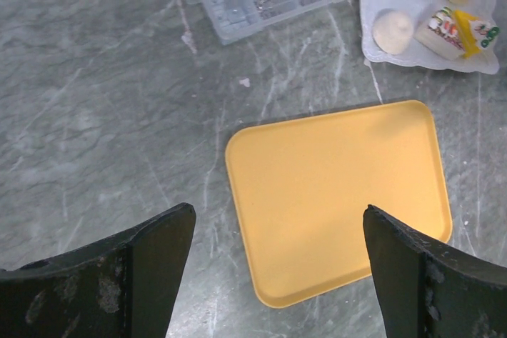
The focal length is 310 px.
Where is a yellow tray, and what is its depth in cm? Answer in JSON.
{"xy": [318, 166], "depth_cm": 40.4}
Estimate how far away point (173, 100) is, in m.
0.35
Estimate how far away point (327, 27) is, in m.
0.41
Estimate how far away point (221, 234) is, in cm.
36.5
